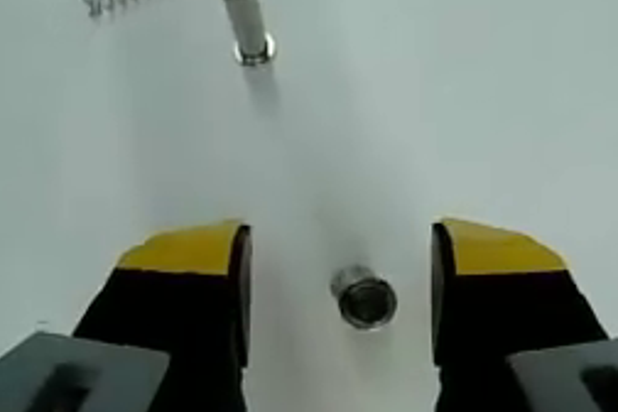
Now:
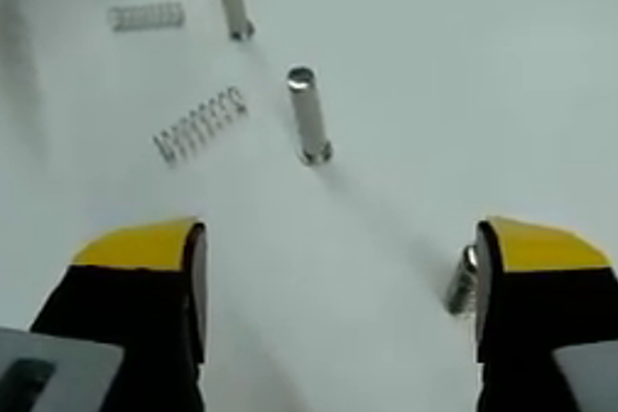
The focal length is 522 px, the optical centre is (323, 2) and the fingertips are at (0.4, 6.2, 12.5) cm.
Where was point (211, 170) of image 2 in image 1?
[138, 37]
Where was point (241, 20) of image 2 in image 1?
out of view
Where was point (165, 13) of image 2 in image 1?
out of view
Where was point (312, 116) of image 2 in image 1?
[251, 18]
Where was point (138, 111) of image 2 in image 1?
out of view
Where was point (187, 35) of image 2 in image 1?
out of view
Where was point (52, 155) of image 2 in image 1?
out of view
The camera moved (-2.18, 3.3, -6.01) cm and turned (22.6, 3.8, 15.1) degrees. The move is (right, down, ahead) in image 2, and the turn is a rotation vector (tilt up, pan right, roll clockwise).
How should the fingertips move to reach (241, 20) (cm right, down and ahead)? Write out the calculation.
Match in image 1: out of view, so can't triangulate
Depth: about 31.0 cm
Right of the camera = (x - centre x) * depth / focal length = (241 - 323) * 31.0 / 522 = -4.9 cm
Down from the camera = (y - centre y) * depth / focal length = (20 - 2) * 31.0 / 522 = 1.1 cm
From the fingertips = (right, down, depth) - fingertips = (-4.9, 1.1, 31.0) - (0.4, 6.2, 12.5) = (-5.3, -5.1, 18.5) cm
If I closed now, would that point be between the fingertips? no
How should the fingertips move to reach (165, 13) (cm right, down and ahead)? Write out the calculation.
Match in image 1: out of view, so can't triangulate
Depth: about 33.7 cm
Right of the camera: about -10.5 cm
Down from the camera: about 0.7 cm
From the fingertips = (right, down, depth) - fingertips = (-10.5, 0.7, 33.7) - (0.4, 6.2, 12.5) = (-10.9, -5.5, 21.2) cm
If I closed now, would that point be between the fingertips? no
